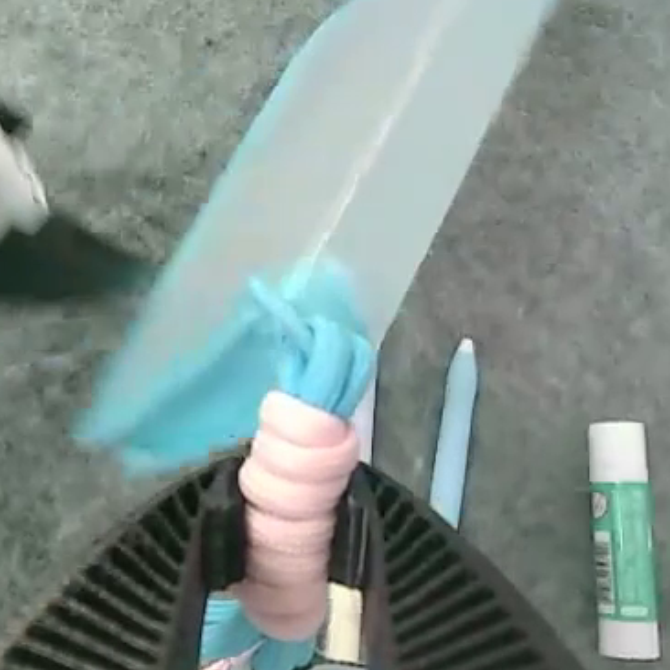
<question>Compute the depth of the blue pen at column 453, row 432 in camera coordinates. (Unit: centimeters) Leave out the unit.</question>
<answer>29.6</answer>
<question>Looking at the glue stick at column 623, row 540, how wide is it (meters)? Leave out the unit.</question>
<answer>0.020</answer>
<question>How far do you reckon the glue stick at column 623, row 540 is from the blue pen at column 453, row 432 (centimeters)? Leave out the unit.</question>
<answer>6.9</answer>
